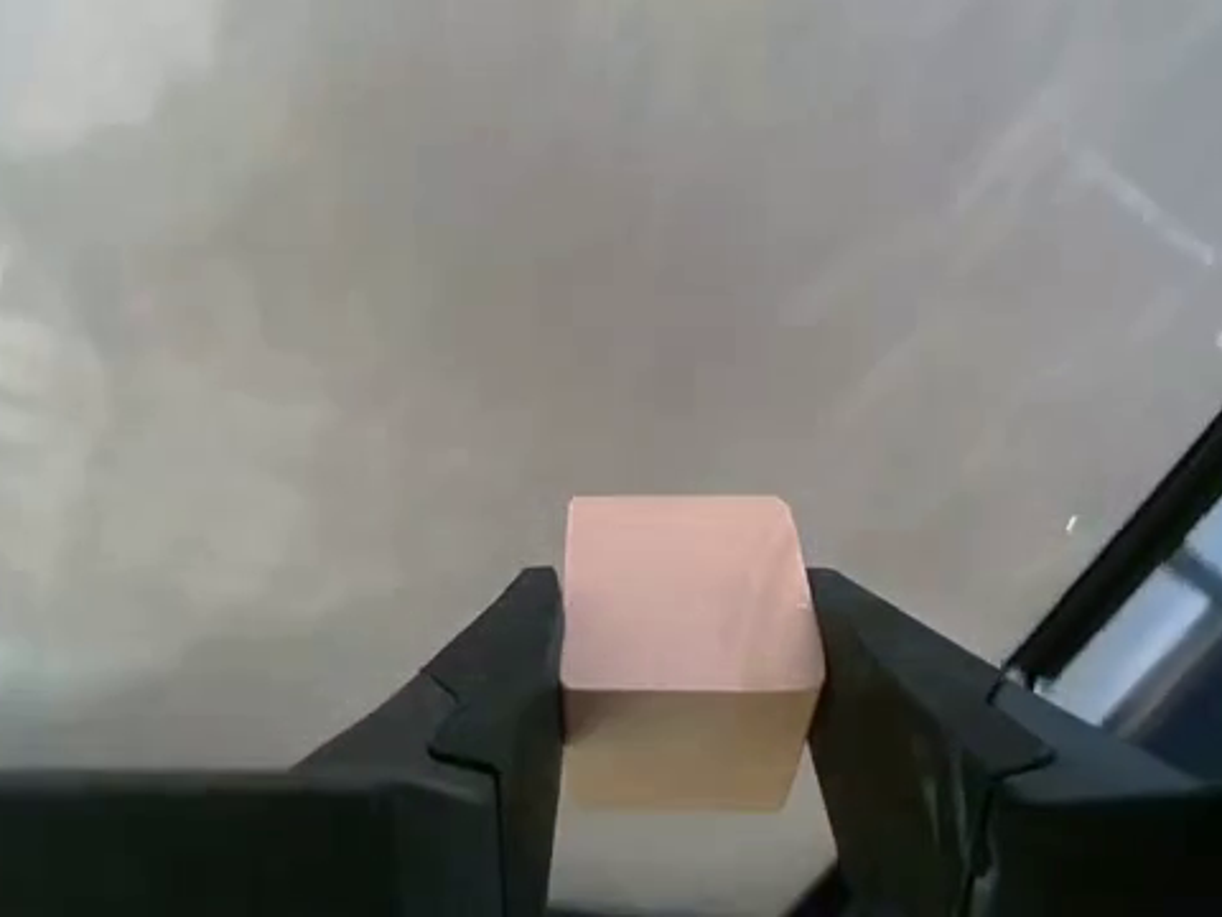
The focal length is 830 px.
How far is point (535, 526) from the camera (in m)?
0.162
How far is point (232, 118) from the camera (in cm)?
11.5
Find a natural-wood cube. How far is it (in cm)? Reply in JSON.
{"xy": [688, 645], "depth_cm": 9.2}
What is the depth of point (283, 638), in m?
0.160
